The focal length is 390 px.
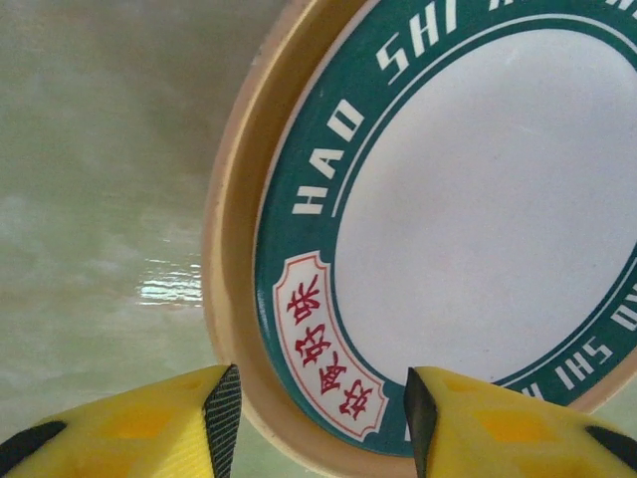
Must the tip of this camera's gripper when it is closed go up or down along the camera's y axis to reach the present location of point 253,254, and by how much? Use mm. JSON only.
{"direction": "up", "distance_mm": 26}

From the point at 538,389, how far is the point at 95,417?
0.169 metres

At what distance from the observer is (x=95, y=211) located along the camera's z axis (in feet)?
0.393

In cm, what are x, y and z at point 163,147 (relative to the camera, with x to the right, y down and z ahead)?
(-4.6, -2.7, 11.7)

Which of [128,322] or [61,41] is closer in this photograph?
[61,41]

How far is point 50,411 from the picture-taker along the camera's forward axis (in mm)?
145

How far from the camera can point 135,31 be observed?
10.3 cm

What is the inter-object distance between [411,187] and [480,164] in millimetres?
26

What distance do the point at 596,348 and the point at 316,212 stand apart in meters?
0.146

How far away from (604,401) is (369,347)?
11.9 cm

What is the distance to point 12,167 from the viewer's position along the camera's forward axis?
0.359 ft

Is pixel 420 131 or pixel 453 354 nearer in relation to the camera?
pixel 420 131

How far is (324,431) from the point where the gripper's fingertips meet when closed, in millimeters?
46

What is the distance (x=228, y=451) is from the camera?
9.2 cm

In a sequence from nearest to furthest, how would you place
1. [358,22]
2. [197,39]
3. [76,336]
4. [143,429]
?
[143,429], [358,22], [197,39], [76,336]

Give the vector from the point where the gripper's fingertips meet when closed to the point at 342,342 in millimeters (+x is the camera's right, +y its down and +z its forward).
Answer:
(7, 4, 33)

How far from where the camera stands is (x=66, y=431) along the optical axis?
0.061 metres

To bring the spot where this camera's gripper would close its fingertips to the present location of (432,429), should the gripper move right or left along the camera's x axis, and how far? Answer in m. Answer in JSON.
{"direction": "right", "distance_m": 0.022}

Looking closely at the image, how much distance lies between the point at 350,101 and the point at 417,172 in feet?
0.126

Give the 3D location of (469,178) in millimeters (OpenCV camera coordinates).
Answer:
(50, -20, 129)

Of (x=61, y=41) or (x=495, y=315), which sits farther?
(x=495, y=315)

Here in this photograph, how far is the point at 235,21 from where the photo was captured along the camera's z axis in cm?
10.8

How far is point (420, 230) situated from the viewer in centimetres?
13.1

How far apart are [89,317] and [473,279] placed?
0.138 m

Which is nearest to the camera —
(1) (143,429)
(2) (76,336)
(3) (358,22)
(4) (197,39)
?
(1) (143,429)

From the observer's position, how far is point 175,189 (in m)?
0.123

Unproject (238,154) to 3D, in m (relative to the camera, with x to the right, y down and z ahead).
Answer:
(-0.017, -0.018, 0.084)
